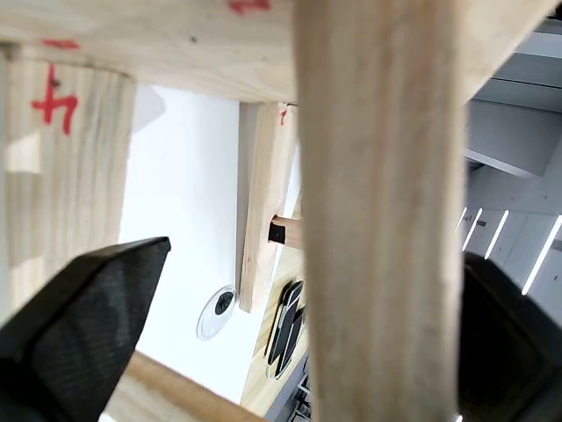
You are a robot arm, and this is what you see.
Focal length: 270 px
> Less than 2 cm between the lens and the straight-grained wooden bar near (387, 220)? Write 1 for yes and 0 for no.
0
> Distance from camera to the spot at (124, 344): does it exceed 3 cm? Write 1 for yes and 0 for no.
1
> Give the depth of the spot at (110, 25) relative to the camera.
6.4 cm
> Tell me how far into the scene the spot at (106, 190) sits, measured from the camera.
11.5 cm
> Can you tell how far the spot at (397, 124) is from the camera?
4.1 cm
